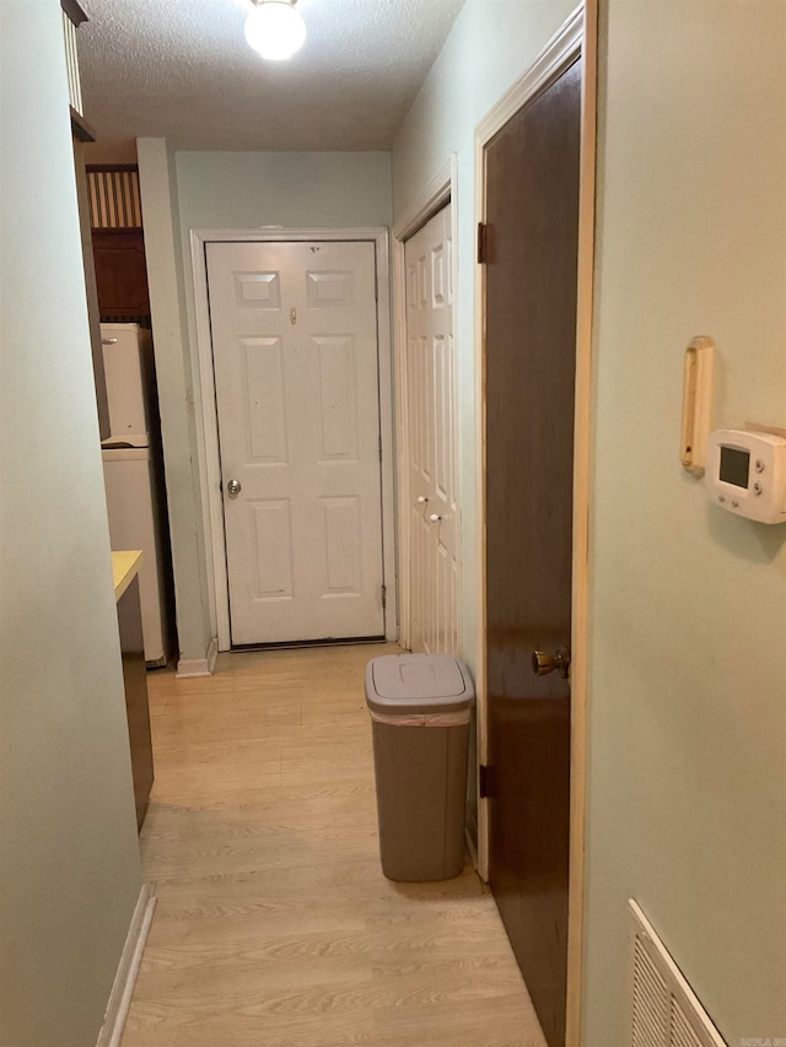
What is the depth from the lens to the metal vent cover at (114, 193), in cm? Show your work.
Opposite edges: (114, 164), (114, 230)
True size parallel to the image plane ≈ 32.3 cm
Apparent size = 230 - 164 = 66 px
Focal length ≈ 780 px
Distance = focal length × true size / apparent size = 780 × 32.3 / 66 = 381.7 cm
